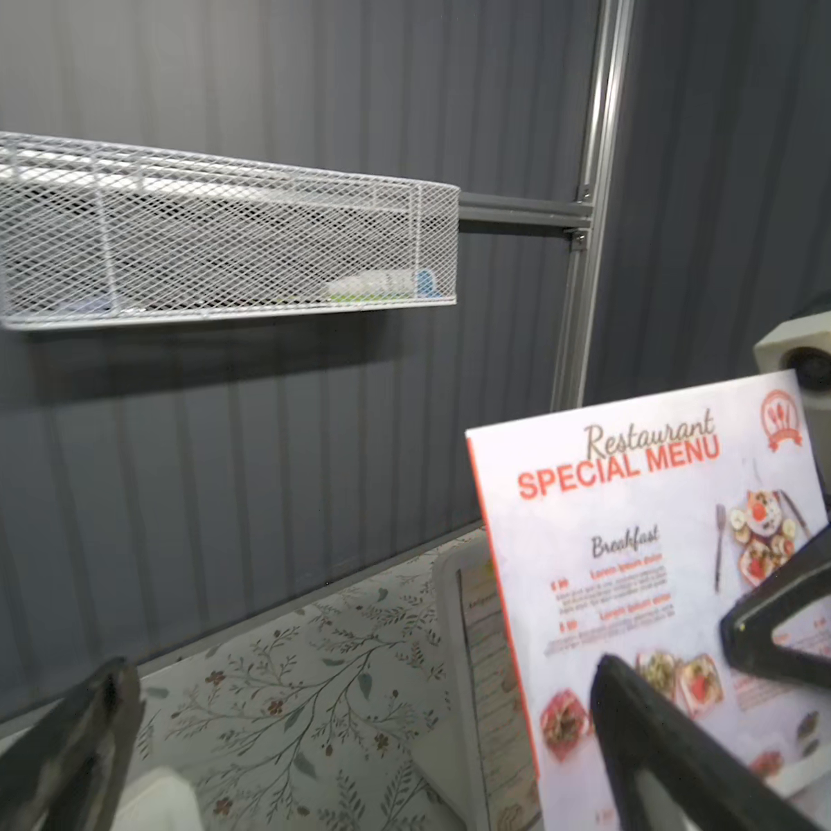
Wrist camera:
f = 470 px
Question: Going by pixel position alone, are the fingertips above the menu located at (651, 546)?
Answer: no

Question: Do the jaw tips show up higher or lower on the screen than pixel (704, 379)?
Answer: lower

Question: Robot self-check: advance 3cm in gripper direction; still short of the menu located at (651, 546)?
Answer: yes

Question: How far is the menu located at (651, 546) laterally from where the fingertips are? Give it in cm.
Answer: right 9.9cm

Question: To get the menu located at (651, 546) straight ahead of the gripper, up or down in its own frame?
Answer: down

